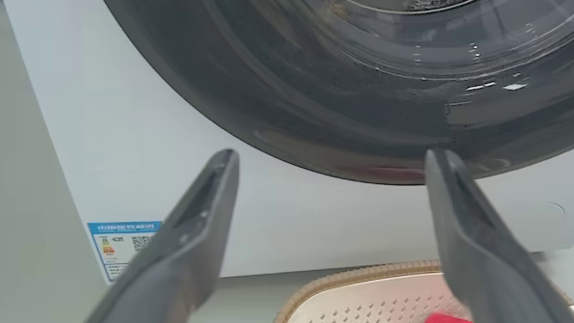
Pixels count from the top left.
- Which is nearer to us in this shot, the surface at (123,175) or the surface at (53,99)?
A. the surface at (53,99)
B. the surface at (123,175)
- A
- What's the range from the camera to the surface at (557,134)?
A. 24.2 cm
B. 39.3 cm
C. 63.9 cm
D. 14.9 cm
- B
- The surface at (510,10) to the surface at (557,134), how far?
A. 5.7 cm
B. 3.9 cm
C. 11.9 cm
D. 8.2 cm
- C
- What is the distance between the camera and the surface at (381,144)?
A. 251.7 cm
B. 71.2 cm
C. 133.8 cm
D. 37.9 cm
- D
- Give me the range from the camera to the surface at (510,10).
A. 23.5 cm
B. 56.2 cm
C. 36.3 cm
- C
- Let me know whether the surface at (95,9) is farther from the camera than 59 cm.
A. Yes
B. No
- B
